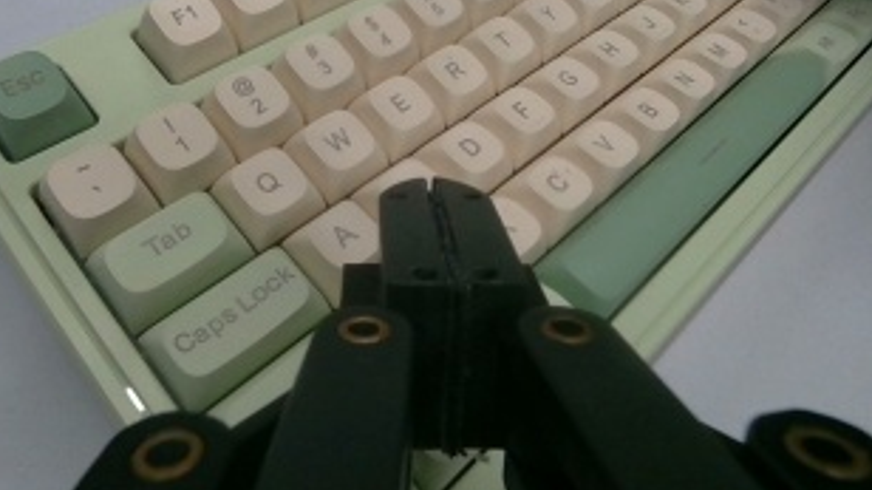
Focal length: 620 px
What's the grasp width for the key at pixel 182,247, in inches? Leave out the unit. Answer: 0.7
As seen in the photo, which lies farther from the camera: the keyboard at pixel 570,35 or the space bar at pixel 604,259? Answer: keyboard
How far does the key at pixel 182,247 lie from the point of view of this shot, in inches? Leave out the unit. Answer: 4.6
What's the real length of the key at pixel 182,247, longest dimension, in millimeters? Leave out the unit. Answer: 27
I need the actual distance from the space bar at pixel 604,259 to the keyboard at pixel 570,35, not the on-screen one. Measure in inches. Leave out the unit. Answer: 2.8
